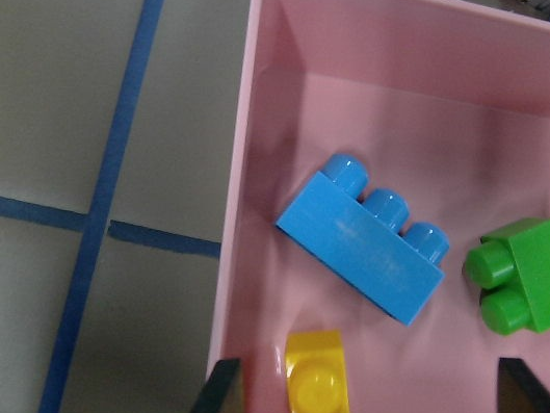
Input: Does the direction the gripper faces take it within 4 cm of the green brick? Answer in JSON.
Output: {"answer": false}
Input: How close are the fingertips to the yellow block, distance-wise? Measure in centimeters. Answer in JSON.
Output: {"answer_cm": 9.6}
